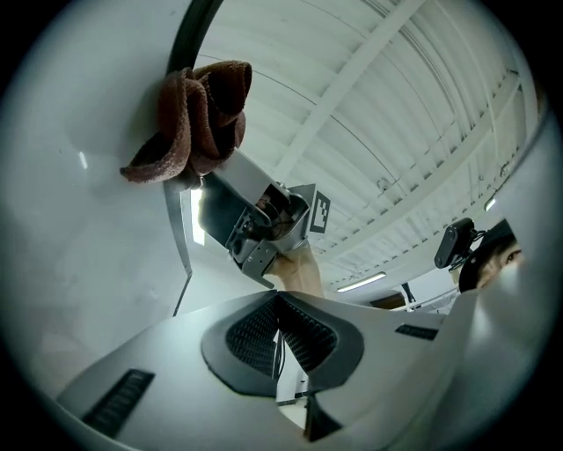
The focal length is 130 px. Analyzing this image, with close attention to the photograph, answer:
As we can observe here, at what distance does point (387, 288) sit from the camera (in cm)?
263.9

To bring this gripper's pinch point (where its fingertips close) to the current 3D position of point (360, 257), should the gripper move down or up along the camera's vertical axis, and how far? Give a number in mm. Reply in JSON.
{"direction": "down", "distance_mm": 650}

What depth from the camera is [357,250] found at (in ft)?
7.14

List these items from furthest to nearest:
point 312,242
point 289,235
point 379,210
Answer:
point 312,242
point 379,210
point 289,235

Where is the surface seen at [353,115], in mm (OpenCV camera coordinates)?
(605, -863, 827)

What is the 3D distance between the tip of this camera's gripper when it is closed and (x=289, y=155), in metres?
1.21

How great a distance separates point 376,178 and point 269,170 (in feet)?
3.75

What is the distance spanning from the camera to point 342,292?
3372 millimetres

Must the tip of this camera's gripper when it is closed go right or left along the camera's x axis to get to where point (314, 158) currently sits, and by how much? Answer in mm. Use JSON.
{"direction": "right", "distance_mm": 329}

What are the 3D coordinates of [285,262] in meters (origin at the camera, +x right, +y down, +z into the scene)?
(0.010, 0.059, 0.193)

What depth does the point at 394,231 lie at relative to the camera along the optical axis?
1.71m

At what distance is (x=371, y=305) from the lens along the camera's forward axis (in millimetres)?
3858

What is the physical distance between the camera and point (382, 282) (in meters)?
2.60

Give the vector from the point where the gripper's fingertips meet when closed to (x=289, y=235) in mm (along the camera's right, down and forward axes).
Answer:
(6, -37, 53)

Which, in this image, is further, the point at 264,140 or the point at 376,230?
the point at 376,230

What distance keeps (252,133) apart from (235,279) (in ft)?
8.21

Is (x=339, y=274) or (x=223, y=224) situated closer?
(x=223, y=224)

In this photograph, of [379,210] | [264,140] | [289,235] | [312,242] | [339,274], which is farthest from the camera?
[339,274]

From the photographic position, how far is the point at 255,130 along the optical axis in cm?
103.6

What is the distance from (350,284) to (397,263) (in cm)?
111.4

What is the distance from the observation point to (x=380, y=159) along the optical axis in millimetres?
1040

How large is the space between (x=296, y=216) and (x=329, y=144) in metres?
1.19

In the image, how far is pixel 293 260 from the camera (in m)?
0.19

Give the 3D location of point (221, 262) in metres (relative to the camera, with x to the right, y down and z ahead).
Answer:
(-1.176, 0.839, 2.552)

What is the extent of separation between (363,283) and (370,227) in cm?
133.7

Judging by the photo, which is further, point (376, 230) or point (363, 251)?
point (363, 251)

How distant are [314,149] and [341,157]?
0.891 feet
